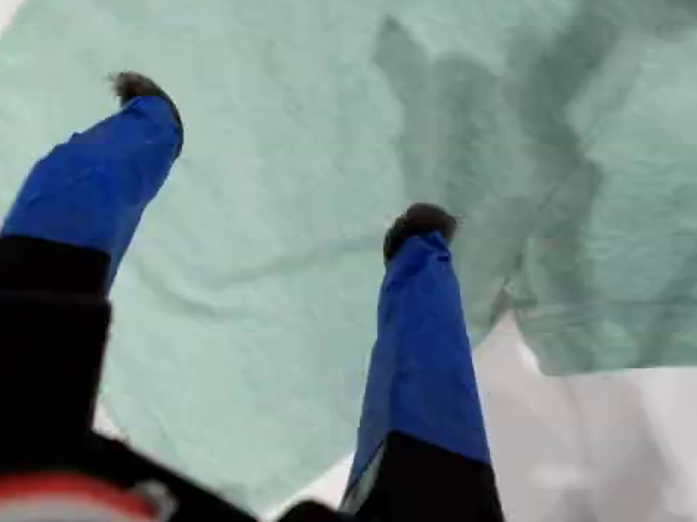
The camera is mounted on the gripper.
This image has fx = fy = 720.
- Is it more than 50 centimeters from the camera to the point at [520, 204]?
- no
- I need the actual distance from the point at [619, 111] to the point at [520, 204], not the on-screen one. (Unit: cm)
- 4.9 centimeters
- between the point at [247, 216] and the point at [492, 289] which is further from camera
- the point at [247, 216]
